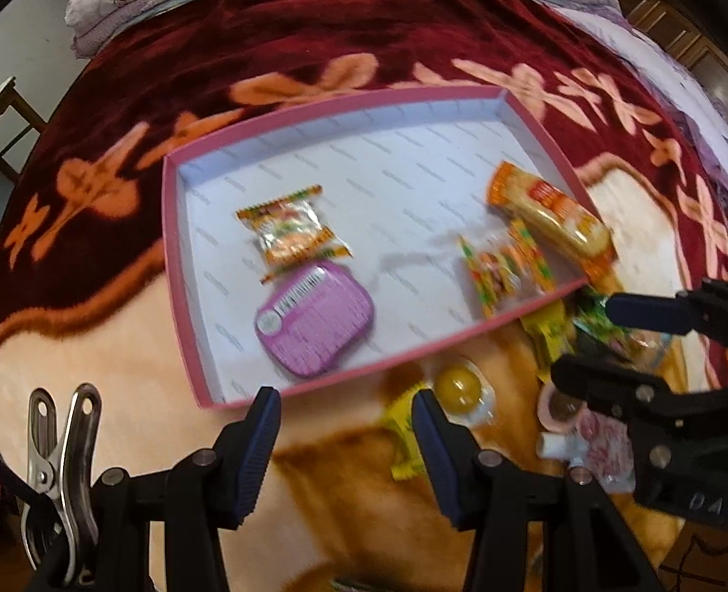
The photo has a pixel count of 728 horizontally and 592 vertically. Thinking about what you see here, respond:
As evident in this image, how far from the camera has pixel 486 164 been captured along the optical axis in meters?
0.223

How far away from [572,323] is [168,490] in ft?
0.721

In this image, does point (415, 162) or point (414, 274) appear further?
point (415, 162)

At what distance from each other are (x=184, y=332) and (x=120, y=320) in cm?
8.0

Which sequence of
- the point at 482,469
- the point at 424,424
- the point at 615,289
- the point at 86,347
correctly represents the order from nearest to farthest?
the point at 482,469 < the point at 424,424 < the point at 86,347 < the point at 615,289

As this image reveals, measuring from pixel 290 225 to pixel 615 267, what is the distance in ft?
0.839

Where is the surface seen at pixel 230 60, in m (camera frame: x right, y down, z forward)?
(-0.139, -0.260, 0.260)

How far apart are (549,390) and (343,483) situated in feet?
0.441

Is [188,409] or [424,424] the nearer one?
[424,424]

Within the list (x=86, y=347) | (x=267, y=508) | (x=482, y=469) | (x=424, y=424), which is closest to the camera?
(x=482, y=469)

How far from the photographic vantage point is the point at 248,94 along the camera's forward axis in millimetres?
243

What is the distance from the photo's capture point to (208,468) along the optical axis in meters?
0.066

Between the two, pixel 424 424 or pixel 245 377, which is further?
pixel 245 377

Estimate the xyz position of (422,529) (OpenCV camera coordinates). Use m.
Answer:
(0.036, 0.134, 0.148)

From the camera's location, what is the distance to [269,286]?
18.3 centimetres

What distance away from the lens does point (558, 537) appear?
50 mm

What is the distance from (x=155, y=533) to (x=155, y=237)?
207 millimetres

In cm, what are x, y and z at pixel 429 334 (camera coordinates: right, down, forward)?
(3.8, 2.2, 18.2)

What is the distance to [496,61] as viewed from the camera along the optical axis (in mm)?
302

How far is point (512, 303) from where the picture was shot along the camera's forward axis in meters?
0.171

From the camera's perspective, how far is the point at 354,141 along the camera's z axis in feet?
0.725

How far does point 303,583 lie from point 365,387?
130 millimetres

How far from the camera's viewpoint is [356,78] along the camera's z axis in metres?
0.255
